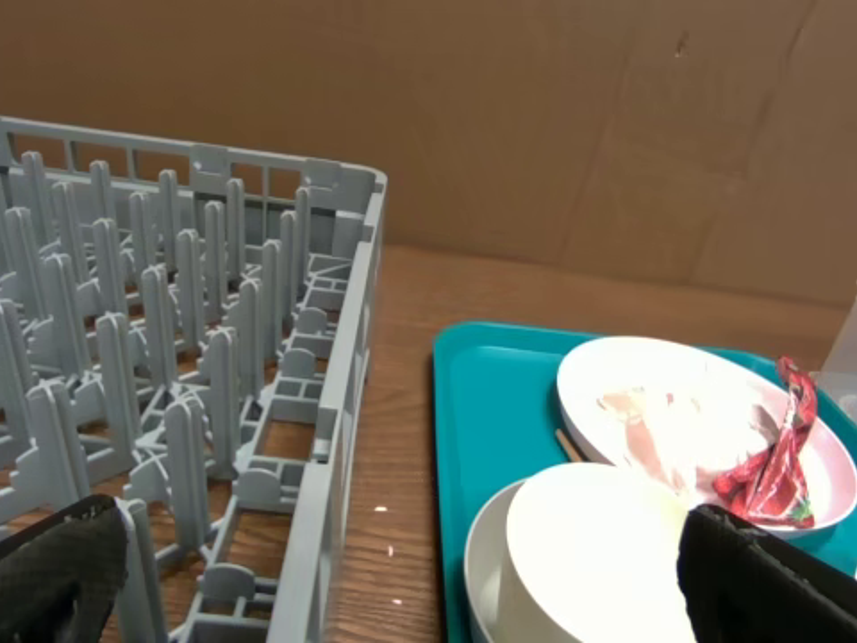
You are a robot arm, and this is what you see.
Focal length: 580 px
> How far ahead of your fingertips is the teal serving tray at (497, 359), counting only the way the gripper faces?
Still 32.1 cm.
> To grab the grey dish rack at (4, 258), do I steer left or right?
Left!
> right shift needed to reach the bowl at (611, 365)?
Yep
